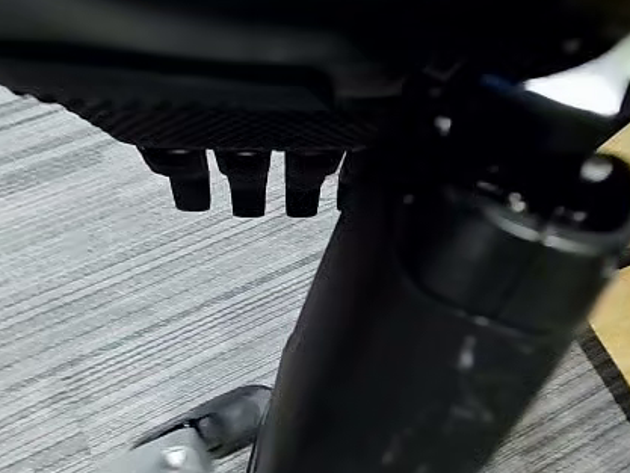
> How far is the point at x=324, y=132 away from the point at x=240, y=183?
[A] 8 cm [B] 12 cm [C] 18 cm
[A]
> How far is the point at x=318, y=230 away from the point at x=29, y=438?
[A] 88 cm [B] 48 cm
[B]
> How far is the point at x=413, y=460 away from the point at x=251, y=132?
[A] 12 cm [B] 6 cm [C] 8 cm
[B]
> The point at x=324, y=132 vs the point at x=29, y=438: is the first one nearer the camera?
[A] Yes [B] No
[A]
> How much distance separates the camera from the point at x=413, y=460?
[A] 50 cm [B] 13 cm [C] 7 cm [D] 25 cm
[C]
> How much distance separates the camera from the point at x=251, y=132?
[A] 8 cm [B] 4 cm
[A]
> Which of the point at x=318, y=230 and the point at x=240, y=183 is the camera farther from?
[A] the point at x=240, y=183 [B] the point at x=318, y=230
[B]
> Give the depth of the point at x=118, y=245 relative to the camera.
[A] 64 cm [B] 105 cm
[A]
